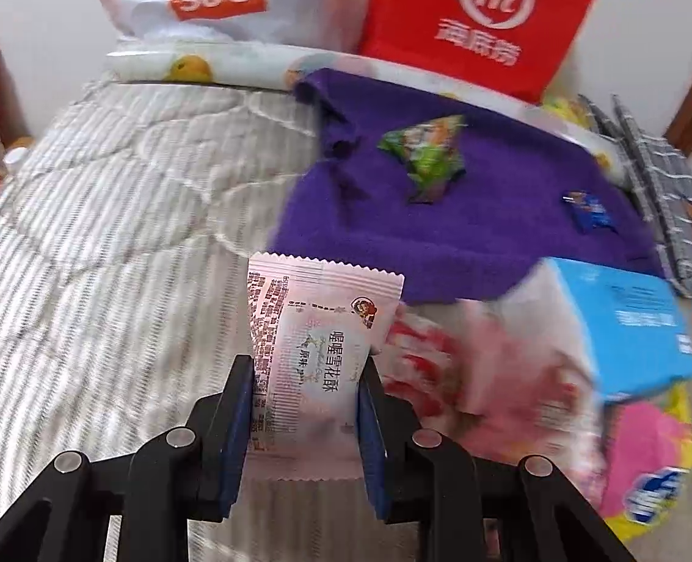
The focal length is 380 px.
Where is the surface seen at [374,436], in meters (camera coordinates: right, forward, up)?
(0.007, 0.085, -0.037)

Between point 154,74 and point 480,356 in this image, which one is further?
point 154,74

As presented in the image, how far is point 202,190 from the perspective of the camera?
230 millimetres

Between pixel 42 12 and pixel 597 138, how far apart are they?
803 mm

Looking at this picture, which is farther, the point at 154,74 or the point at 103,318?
the point at 154,74

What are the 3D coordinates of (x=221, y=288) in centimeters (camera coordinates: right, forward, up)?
(-6.6, 19.2, -0.4)

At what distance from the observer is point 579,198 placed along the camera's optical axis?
1.074ft

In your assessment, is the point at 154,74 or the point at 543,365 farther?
the point at 154,74

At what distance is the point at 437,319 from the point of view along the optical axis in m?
0.214

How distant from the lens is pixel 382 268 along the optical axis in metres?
0.192

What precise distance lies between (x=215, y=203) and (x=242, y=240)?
0.035m

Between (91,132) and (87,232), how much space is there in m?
0.119

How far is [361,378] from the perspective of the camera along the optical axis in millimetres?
107

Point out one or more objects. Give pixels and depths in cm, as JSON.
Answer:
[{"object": "green triangular snack", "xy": [428, 155], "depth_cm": 24.4}, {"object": "purple towel", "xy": [466, 209], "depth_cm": 28.0}, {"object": "pale pink snack packet", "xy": [317, 356], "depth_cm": 10.7}, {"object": "small blue packet", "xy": [589, 209], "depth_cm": 31.8}]

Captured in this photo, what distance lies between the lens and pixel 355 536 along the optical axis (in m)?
0.136

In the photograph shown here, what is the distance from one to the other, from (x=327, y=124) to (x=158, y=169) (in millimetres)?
127

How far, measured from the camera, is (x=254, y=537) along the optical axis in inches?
4.95

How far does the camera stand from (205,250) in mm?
204
